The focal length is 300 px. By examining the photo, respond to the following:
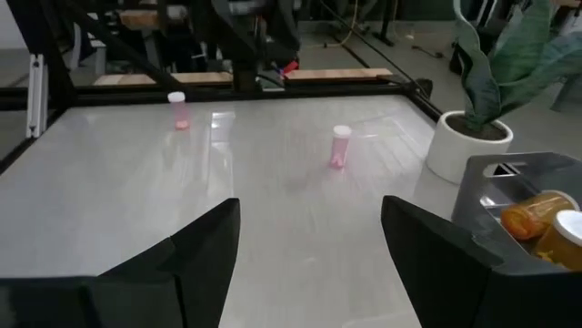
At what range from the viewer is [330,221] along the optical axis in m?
0.361

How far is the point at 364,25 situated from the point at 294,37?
4.178m

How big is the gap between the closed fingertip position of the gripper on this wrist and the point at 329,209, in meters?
0.275

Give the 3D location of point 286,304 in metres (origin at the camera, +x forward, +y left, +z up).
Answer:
(0.275, 0.002, -0.132)

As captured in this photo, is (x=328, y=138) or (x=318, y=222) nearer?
(x=318, y=222)

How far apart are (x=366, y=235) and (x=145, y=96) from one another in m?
0.512

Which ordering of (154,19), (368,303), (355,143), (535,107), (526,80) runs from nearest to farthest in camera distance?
1. (368,303)
2. (526,80)
3. (355,143)
4. (154,19)
5. (535,107)

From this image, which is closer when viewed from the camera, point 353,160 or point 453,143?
point 453,143

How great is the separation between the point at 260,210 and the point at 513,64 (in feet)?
1.099

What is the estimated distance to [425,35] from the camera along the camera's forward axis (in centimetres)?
404.8

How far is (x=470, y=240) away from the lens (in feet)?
0.236

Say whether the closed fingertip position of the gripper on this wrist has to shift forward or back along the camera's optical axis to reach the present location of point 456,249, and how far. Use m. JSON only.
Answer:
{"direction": "back", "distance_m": 0.041}

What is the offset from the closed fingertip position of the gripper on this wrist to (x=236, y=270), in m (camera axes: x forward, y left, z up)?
(0.194, 0.064, -0.091)

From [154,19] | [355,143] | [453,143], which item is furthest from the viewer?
[154,19]

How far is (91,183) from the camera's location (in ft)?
1.326

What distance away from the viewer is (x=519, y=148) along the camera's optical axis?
215.9 cm

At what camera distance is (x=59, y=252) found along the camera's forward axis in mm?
313

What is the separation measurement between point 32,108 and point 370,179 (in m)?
0.570

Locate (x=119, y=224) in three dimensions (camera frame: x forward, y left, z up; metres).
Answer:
(0.347, 0.199, -0.072)

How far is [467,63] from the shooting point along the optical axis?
36.3 centimetres

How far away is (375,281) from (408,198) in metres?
0.145

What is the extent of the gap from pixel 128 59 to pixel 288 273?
0.496 m

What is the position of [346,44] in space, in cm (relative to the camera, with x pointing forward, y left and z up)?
(375.8, -73.0, 149.7)

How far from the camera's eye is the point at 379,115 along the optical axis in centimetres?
59.5

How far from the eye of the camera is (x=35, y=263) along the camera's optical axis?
0.987 feet

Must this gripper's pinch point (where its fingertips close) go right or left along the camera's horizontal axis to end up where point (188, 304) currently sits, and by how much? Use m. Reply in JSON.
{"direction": "left", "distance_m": 0.032}

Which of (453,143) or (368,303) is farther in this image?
(453,143)
